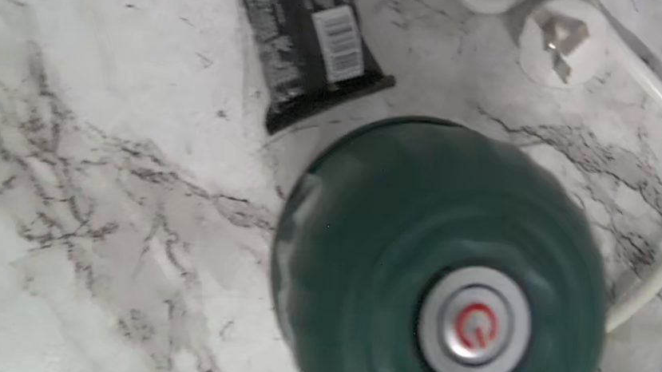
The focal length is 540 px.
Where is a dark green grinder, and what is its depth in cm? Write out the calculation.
Pixel: (438, 300)
Endpoints: (296, 358), (589, 229)
Size in the image = √((589 - 296)² + (358 - 229)²) = 320 px
True size ≈ 7.4 cm
Depth = focal length × true size / size in the image = 540 × 7.4 / 320 = 12.5 cm
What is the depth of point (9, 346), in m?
0.214
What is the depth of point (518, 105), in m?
0.234
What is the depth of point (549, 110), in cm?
23.5
